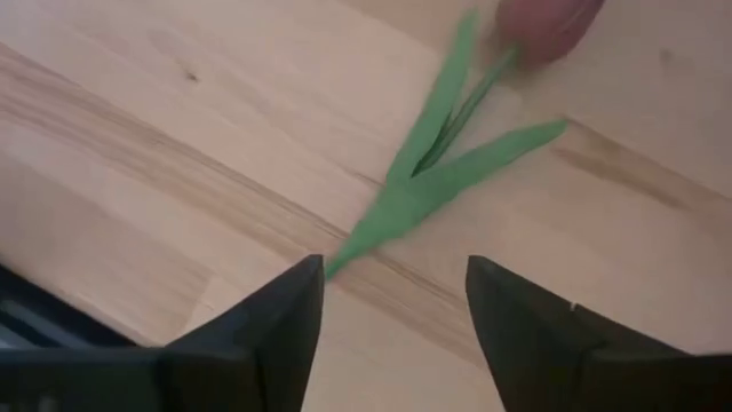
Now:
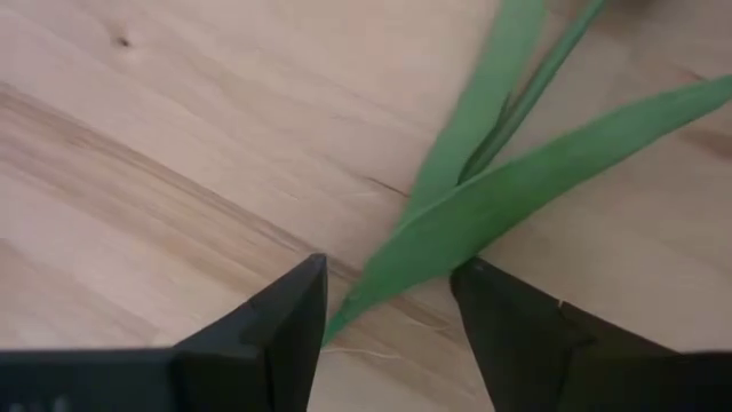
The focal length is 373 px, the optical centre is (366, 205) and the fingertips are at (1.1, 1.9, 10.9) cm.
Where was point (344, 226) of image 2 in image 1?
[338, 202]
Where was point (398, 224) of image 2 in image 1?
[374, 202]
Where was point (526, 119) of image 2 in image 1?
[457, 137]
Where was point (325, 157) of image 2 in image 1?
[327, 158]
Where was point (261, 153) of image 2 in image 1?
[289, 155]
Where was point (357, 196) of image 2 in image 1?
[348, 184]
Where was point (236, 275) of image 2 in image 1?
[266, 235]
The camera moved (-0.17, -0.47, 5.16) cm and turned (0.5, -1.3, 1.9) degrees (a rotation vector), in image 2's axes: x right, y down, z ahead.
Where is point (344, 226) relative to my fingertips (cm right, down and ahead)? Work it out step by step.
In image 1: (338, 202)
Lens distortion: small
Corrected for the turn = (338, 202) rotated by (-0.5, 1.3, -1.9) degrees = (346, 206)
Shift in y = 206 - 226 = -20 px
Pixels from centre = 206 - 205 = 1 px
Depth = (focal length * move down - pixels from centre * move ahead) / shift = (373 * (-0.47) - 1 * 5.16) / (-20) = (-175.31 - 5.16) / (-20) = -180.47 / (-20) = 9.0 cm
Right of the camera = (x - centre x) * depth / focal length = (344 - 366) * 9.0 / 373 = -0.5 cm
Down from the camera = (y - centre y) * depth / focal length = (226 - 205) * 9.0 / 373 = 0.5 cm
Offset = (right, down, depth) - fingertips = (-0.5, 0.5, 9.0) - (1.1, 1.9, 10.9) = (-1.6, -1.4, -1.9) cm
Is that point where the fingertips would close? no
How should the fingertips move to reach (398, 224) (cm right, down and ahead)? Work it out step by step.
In image 1: (374, 202)
Lens distortion: small
Corrected for the turn = (374, 202) rotated by (-0.5, 1.3, -1.9) degrees = (382, 205)
Shift in y = 205 - 224 = -19 px
Pixels from centre = 205 - 205 = 0 px
Depth = (focal length * move down - pixels from centre * move ahead) / shift = (373 * (-0.47) - 0 * 5.16) / (-19) = (-175.31 - 0) / (-19) = -175.31 / (-19) = 9.2 cm
Right of the camera = (x - centre x) * depth / focal length = (398 - 366) * 9.2 / 373 = 0.8 cm
Down from the camera = (y - centre y) * depth / focal length = (224 - 205) * 9.2 / 373 = 0.5 cm
Offset = (right, down, depth) - fingertips = (0.8, 0.5, 9.2) - (1.1, 1.9, 10.9) = (-0.3, -1.4, -1.7) cm
Is that point where the fingertips would close? no
